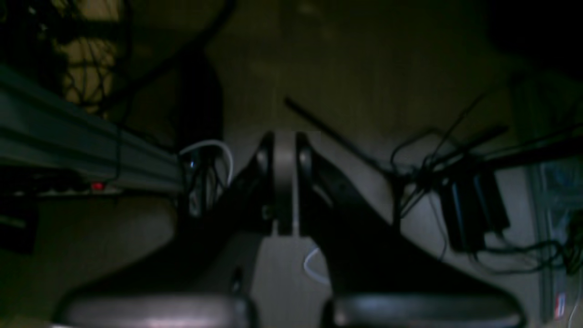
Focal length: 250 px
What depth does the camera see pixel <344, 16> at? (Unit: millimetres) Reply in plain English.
Relative to the camera, pixel <344, 16> sits at a depth of 742 millimeters.
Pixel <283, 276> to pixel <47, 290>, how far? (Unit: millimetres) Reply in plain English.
The 3D distance between pixel <283, 276> and pixel <47, 290> comes to 564 millimeters.
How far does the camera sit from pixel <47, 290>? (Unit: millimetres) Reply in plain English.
Seen from the camera, pixel <47, 290> lies at a depth of 575 millimeters.
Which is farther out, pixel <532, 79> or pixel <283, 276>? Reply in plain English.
Comparing pixel <532, 79> with pixel <283, 276>, the object at greater depth is pixel <532, 79>.
